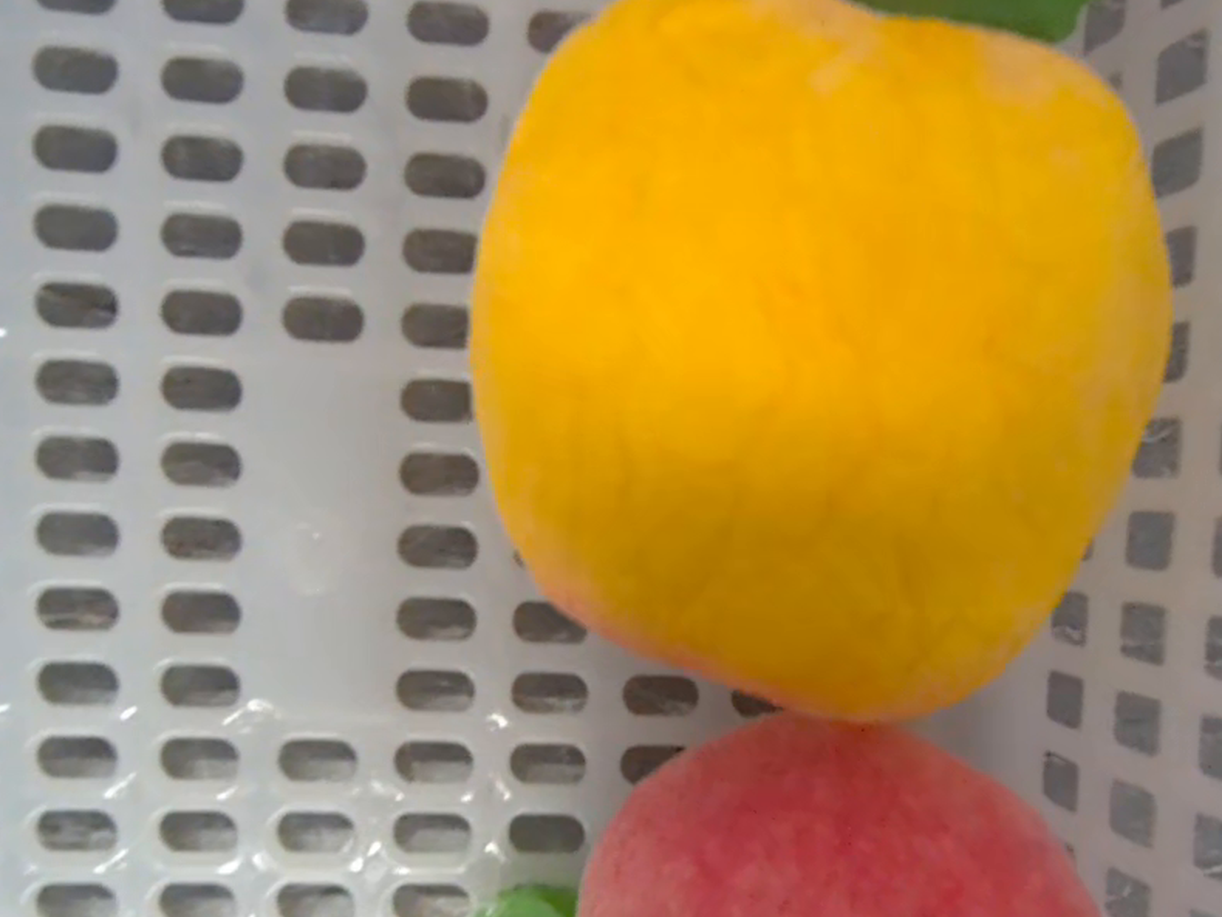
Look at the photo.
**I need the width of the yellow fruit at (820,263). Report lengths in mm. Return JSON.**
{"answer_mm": 61}

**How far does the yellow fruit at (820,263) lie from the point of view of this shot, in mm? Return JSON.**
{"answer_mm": 84}

